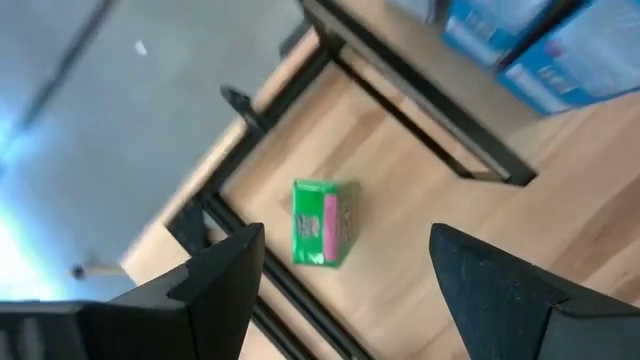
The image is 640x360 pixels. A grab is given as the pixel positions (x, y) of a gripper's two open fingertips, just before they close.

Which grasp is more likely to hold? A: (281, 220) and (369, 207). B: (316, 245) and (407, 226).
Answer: A

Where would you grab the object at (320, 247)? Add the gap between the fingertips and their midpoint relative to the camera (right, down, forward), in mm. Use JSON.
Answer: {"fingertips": [[277, 224], [373, 216]], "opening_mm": 90, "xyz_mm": [1, 35, 296]}

